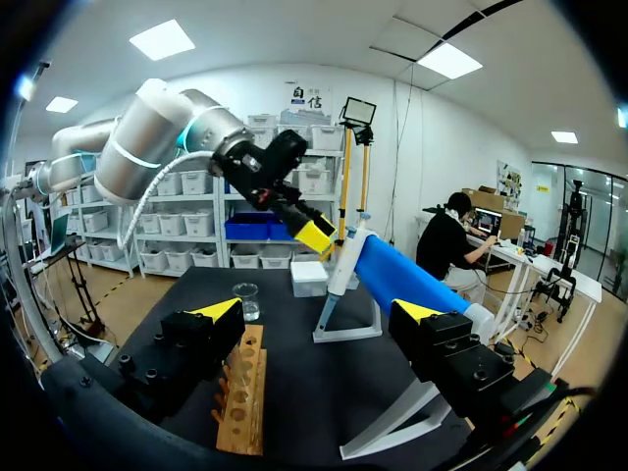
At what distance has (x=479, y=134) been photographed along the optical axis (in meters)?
2.530

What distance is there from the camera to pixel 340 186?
2322 mm

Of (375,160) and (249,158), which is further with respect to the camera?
(375,160)

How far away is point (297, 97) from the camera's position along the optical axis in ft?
6.909

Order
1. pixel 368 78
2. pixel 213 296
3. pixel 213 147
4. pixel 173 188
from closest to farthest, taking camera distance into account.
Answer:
1. pixel 213 147
2. pixel 213 296
3. pixel 173 188
4. pixel 368 78

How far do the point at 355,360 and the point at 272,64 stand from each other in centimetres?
290.7

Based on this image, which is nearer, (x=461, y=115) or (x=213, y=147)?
(x=213, y=147)

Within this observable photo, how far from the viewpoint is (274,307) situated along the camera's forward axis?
1.803 feet

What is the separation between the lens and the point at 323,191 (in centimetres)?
190.9

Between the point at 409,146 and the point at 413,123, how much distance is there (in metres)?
0.370

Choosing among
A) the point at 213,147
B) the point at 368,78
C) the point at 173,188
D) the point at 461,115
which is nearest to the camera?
the point at 213,147

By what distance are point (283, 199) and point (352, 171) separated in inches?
89.12

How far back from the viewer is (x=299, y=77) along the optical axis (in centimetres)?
204.1

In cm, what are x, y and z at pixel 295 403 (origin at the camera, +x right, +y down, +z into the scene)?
(-3.8, 29.7, 25.8)

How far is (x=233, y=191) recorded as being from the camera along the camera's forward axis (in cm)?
180.5

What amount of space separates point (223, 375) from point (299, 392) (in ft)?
0.471

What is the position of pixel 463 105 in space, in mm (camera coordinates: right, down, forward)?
(2422, -2064, 2341)

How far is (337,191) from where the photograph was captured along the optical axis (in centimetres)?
233.0

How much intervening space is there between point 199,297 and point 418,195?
109.67 inches

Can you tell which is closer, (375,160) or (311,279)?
(311,279)

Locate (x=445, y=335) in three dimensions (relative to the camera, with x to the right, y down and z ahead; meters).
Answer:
(0.049, 0.040, 0.061)

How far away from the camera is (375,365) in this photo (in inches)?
13.64

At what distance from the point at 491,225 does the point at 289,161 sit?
205.4 centimetres
